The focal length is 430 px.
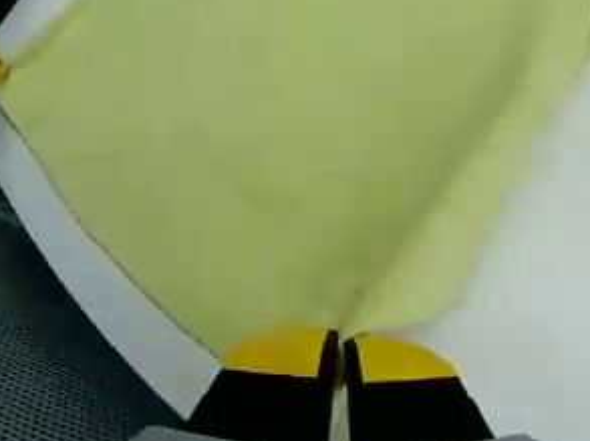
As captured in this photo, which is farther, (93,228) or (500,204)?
(93,228)

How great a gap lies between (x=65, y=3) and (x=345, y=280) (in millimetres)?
331

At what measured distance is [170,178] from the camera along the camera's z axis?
192 mm

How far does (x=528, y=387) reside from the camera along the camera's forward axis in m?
0.124

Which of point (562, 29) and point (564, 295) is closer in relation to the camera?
point (564, 295)

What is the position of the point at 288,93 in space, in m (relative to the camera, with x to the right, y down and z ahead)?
(-0.003, -0.058, 0.189)

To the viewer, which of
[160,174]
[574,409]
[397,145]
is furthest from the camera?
[160,174]

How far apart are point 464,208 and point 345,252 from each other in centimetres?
4.6

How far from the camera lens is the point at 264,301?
0.160 meters

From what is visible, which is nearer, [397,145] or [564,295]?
[564,295]

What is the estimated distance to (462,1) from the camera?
179mm

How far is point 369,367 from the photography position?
0.298 feet

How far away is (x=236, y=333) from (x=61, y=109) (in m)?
0.182

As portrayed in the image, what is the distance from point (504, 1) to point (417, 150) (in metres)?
0.098

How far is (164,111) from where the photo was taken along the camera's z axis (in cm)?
20.7

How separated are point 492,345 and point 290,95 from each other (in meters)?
0.135

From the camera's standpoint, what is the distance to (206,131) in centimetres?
19.4

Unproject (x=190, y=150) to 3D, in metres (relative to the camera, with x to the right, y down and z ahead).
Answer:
(-0.049, -0.032, 0.194)

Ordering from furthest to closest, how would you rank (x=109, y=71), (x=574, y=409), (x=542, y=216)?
(x=109, y=71), (x=542, y=216), (x=574, y=409)

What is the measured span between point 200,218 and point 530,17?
18.1 cm

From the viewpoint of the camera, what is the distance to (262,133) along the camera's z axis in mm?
185

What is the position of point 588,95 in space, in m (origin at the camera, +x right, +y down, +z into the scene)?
(0.129, -0.049, 0.148)

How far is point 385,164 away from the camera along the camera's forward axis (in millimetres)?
163
